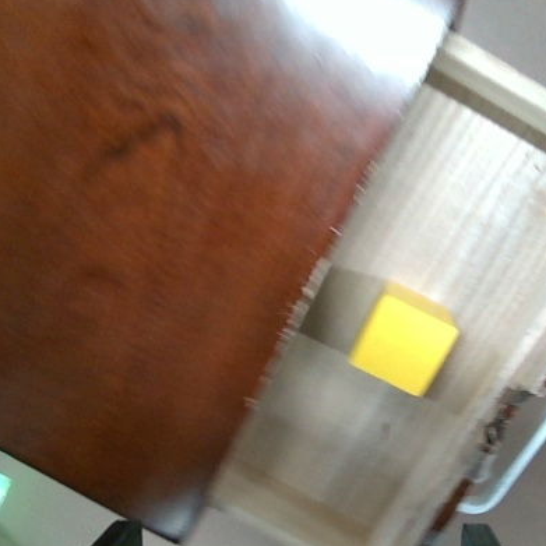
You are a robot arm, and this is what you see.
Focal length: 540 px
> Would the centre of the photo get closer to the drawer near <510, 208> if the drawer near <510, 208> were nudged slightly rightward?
No.
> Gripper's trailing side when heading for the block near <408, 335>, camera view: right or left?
Left.
